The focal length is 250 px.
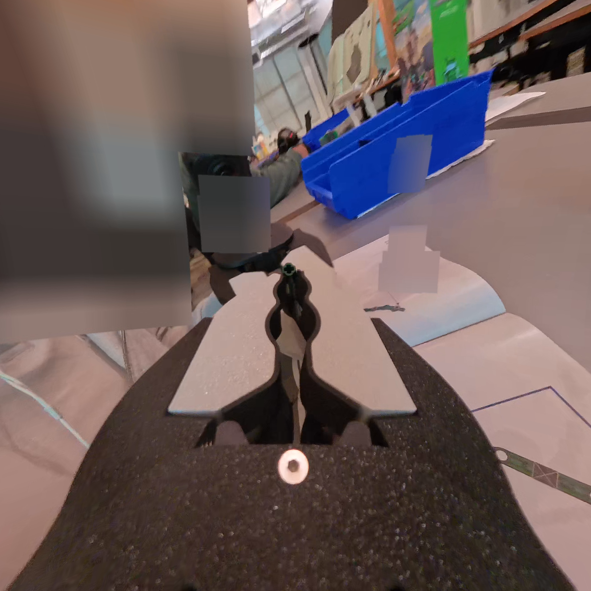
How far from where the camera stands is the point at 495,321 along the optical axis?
0.606 ft

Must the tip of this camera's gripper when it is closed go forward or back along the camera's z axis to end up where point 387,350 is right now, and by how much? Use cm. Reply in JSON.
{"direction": "back", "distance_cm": 6.3}

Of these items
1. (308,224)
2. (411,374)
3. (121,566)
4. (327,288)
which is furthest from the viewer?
(308,224)

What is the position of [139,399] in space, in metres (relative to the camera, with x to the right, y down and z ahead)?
(-0.041, 0.027, 0.066)

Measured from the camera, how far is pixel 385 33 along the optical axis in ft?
13.50

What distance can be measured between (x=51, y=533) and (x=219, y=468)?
30 mm

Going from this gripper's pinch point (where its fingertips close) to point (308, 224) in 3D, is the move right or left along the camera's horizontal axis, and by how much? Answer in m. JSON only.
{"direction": "right", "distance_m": 0.031}

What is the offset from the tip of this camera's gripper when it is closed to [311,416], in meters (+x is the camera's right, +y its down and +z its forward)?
(0.014, 0.104, 0.048)

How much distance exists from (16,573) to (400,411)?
21.8 centimetres

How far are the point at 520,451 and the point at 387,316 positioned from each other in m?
0.12

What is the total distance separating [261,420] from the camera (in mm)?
74

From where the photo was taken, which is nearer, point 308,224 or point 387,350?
point 387,350

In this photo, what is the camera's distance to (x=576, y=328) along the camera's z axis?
15.9cm

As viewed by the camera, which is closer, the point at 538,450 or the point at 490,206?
the point at 538,450

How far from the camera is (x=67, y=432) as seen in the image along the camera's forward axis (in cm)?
17.6

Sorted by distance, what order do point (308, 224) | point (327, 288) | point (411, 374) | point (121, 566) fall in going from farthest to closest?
point (308, 224)
point (327, 288)
point (411, 374)
point (121, 566)

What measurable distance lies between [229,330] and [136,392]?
0.104ft

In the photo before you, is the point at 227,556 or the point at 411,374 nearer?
the point at 227,556

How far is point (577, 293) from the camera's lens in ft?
0.57

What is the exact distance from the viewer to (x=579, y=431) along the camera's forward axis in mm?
124

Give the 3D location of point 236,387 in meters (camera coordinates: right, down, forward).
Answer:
(-0.016, 0.026, 0.069)

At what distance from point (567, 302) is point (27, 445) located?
1.228 feet

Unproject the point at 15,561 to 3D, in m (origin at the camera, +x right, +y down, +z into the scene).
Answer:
(-0.149, 0.142, 0.132)

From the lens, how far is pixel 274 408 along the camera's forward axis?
0.253 ft

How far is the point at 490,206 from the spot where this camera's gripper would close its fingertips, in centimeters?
29.5

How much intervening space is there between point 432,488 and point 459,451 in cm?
1.5

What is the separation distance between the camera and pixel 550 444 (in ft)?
0.41
